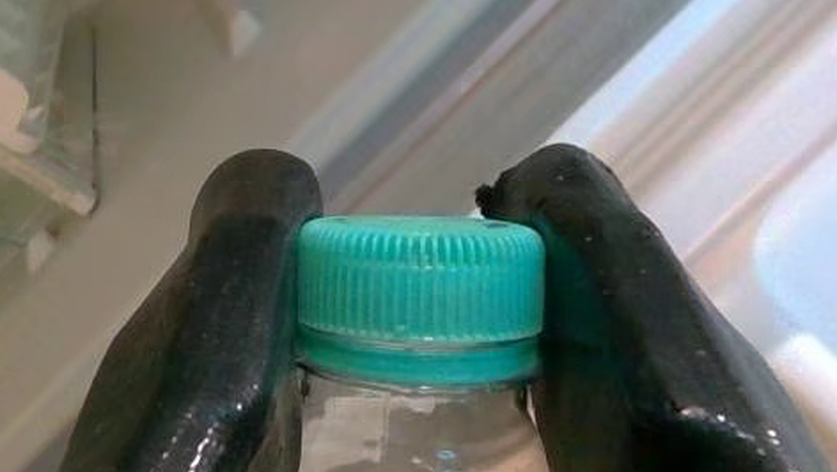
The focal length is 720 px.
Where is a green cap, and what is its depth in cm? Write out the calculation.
Location: (412, 302)
Endpoints: (300, 301), (541, 301)
Span in the image = 541 - 300 = 241 px
True span ~ 2.6 cm
Depth = focal length * true span / span in the image = 720 * 2.6 / 241 = 7.8 cm
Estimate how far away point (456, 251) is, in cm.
7.3
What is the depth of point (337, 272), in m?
0.075
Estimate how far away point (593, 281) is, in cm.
6.9
